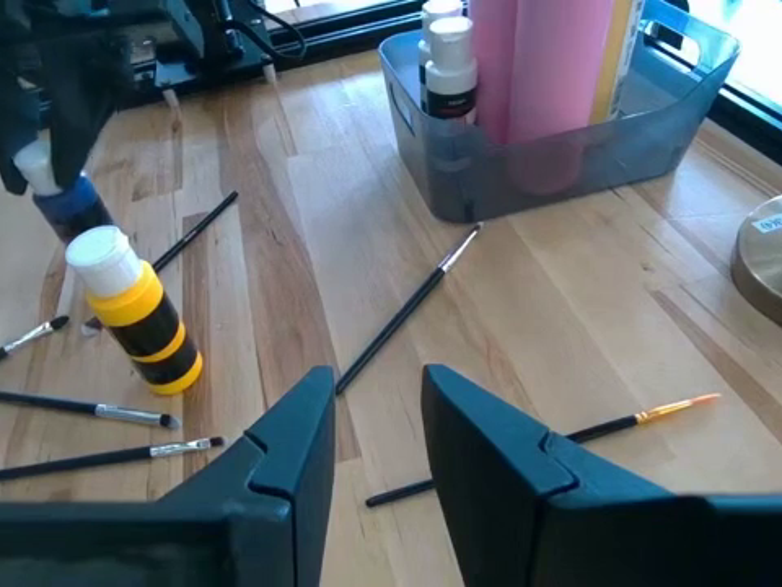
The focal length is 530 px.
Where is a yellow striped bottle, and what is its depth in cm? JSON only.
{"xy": [127, 300], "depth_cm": 24.5}
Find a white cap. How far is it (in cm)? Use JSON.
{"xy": [103, 260], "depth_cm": 22.8}
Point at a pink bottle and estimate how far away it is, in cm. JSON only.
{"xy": [494, 114], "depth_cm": 34.3}
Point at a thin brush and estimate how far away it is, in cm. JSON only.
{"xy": [142, 454], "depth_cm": 26.8}
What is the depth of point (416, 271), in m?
0.333
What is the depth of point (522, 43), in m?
0.298
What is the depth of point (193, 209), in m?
0.416
